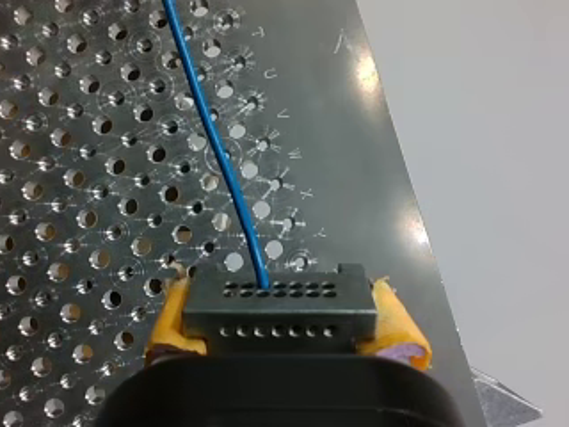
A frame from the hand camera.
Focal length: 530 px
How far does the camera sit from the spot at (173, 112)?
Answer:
25.4 centimeters
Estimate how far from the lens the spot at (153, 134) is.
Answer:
25.3 centimeters
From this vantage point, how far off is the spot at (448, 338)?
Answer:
25.5 centimeters
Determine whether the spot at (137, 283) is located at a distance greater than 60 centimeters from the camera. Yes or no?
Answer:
no
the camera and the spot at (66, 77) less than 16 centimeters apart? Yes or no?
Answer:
no
